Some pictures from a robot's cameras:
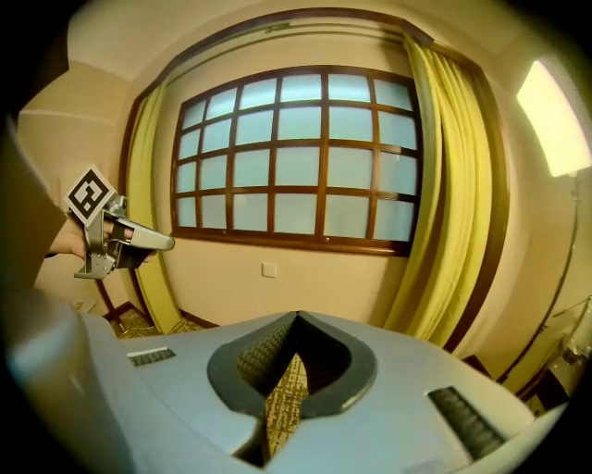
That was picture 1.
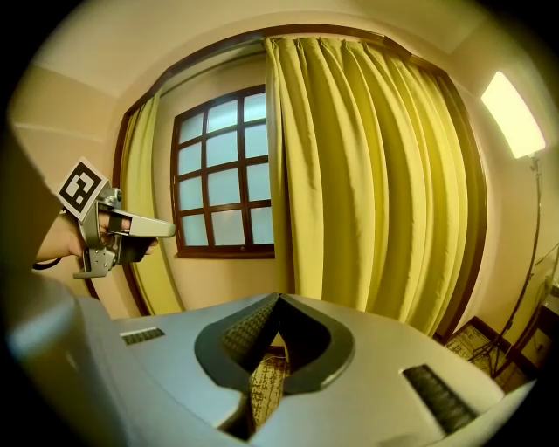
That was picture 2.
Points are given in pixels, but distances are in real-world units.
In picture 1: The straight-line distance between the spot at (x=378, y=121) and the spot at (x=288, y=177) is 0.591 m.
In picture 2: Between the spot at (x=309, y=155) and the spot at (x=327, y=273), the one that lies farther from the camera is the spot at (x=327, y=273).
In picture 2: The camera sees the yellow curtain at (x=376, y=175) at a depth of 0.523 m.
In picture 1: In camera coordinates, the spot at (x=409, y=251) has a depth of 0.671 m.
